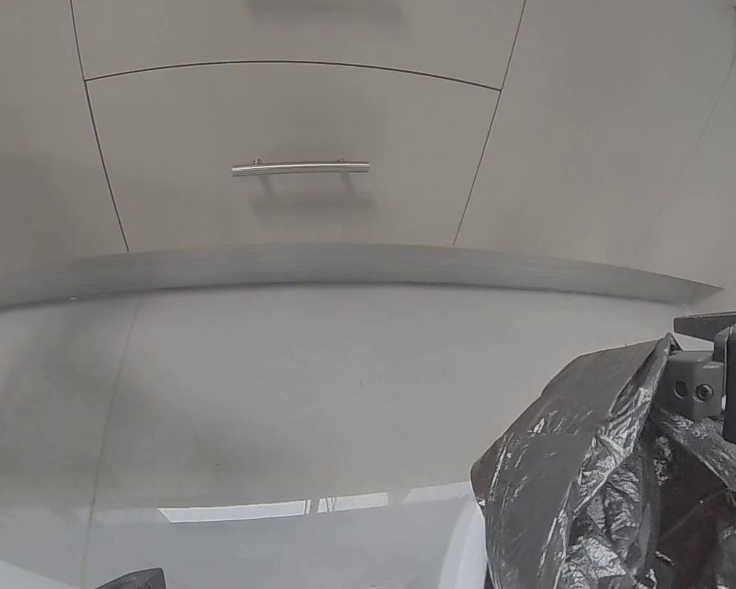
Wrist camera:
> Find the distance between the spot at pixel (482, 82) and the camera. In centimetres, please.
41.4 cm
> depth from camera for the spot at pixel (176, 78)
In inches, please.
13.6 in
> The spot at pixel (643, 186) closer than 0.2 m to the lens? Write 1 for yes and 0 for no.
0
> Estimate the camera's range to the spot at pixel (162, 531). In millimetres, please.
282 mm
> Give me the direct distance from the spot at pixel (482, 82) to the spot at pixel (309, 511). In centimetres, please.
51.0 cm
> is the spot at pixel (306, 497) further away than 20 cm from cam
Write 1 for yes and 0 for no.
1
